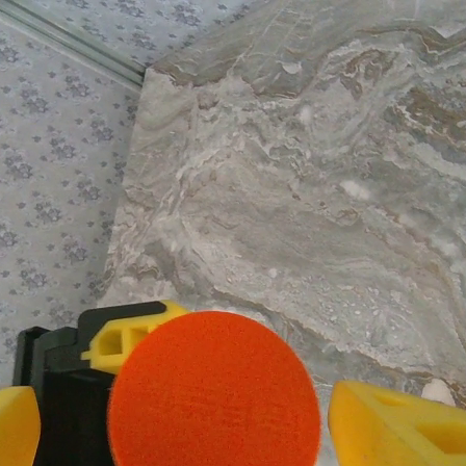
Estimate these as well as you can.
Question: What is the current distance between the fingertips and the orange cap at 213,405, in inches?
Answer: Roughly 0.3 inches.

